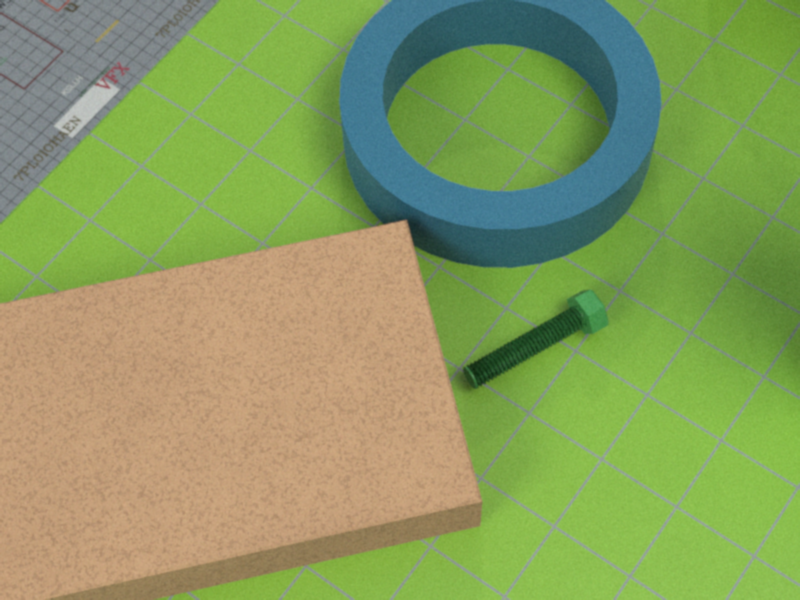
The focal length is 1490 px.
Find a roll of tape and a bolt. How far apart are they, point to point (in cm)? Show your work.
Roll of tape: pixel (500, 215), depth ≈ 45.8 cm
Bolt: pixel (540, 338), depth ≈ 45.4 cm
Offset across the image ≈ 4.0 cm
Depth offset = 45.8 - 45.4 = 0.4 cm
Straight-line distance = √(offset across the image² + depth offset²) = √(4.0² + 0.4²) = 4.0 cm
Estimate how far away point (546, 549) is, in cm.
43.2
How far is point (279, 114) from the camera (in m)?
0.51
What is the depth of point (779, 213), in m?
0.48
